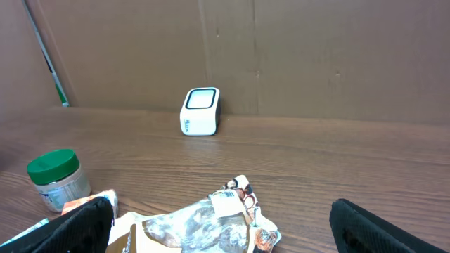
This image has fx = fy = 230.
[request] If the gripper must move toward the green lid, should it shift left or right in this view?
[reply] Left.
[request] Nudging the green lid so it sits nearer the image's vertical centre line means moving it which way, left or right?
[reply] Right.
